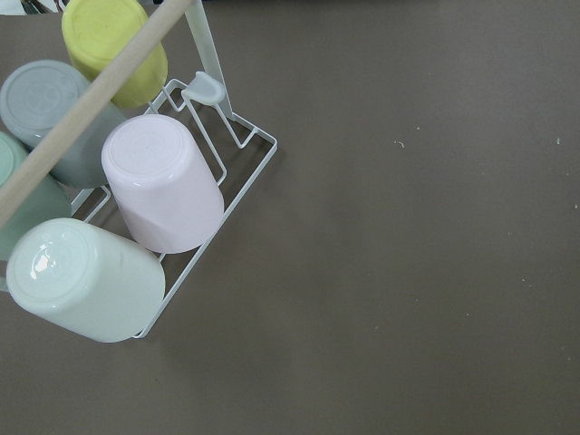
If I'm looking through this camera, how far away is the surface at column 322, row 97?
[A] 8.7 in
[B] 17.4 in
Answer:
[B] 17.4 in
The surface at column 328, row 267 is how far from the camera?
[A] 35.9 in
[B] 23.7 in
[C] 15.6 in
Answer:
[C] 15.6 in
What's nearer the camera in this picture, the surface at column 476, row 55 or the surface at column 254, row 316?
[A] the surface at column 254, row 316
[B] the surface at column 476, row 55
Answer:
[A] the surface at column 254, row 316
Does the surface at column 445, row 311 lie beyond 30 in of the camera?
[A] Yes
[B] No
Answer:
[B] No
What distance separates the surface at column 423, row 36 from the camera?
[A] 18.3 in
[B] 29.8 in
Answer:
[A] 18.3 in
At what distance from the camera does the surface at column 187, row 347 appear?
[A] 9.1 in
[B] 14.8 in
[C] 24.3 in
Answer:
[B] 14.8 in
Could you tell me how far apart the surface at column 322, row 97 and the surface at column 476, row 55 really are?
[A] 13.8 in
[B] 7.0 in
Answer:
[B] 7.0 in
